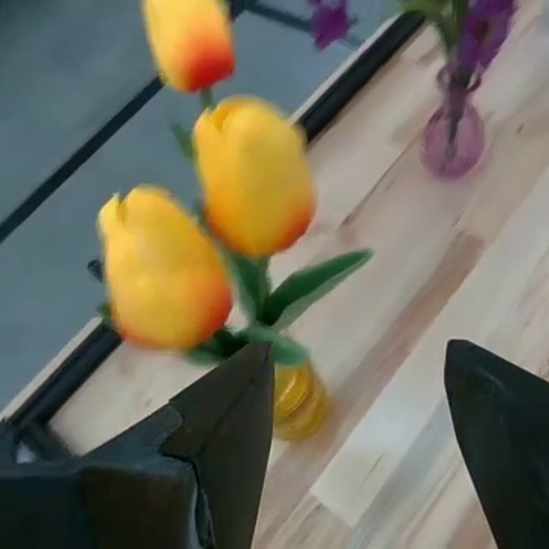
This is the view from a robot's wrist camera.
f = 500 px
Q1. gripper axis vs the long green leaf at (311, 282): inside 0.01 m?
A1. nope

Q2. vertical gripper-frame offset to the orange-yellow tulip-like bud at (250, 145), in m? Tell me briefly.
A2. A correction of 0.044 m up.

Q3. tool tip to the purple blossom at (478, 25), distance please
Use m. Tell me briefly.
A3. Something like 0.201 m.

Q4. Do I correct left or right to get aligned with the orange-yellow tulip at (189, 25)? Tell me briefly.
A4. Left.

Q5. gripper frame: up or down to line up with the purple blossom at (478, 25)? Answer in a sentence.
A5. Move up.

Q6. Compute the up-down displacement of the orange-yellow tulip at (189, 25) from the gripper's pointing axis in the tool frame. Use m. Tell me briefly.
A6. 0.080 m up in the wrist view.

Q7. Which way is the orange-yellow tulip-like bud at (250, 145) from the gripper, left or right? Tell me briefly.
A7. Left, I think.

